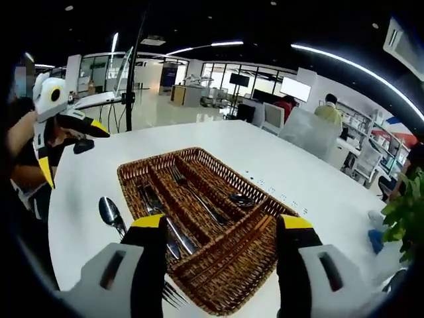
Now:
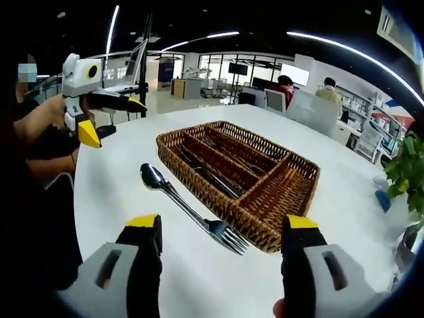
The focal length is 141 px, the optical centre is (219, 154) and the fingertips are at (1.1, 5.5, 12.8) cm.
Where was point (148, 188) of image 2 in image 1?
[104, 223]
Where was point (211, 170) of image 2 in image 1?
[167, 213]
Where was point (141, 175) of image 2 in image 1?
[99, 208]
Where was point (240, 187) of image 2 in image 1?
[194, 238]
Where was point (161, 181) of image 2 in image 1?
[116, 218]
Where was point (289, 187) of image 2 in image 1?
[258, 240]
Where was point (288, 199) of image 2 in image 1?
[251, 257]
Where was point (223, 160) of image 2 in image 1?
[178, 207]
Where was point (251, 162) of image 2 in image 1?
[217, 205]
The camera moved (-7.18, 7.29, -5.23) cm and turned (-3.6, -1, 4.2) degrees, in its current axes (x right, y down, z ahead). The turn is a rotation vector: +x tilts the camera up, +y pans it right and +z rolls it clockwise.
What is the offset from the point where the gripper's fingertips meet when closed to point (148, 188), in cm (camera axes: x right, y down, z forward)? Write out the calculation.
Same point in image 1: (104, 223)
Lens distortion: too large to triangulate
Depth ≈ 24.6 cm
Right of the camera ≈ -14.2 cm
Down from the camera ≈ 6.7 cm
Offset = (right, down, depth) − fingertips = (-14.2, 6.7, 24.6) − (1.1, 5.5, 12.8) = (-15.3, 1.2, 11.8) cm
Between the fingers? no
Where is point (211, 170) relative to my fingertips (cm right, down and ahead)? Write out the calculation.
Same point in image 1: (167, 213)
Lens distortion: too large to triangulate
Depth ≈ 31.0 cm
Right of the camera = (x − centre x) × depth / focal length = (211 − 219) × 31.0 / 141 = -1.8 cm
Down from the camera = (y − centre y) × depth / focal length = (170 − 154) × 31.0 / 141 = 3.5 cm
Offset = (right, down, depth) − fingertips = (-1.8, 3.5, 31.0) − (1.1, 5.5, 12.8) = (-2.9, -2.0, 18.2) cm
Between the fingers? no
